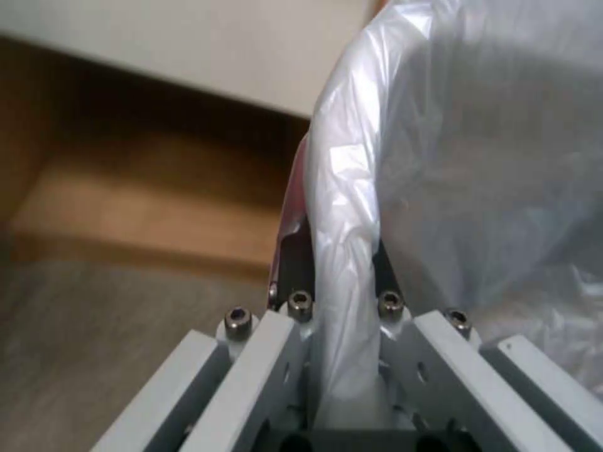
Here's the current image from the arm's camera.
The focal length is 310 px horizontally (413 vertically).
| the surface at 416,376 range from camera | 8.8 cm |
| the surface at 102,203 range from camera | 44.9 cm |
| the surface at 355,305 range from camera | 9.6 cm |
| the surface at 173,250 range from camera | 44.1 cm |
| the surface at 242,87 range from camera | 29.1 cm |
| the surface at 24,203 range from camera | 41.8 cm |
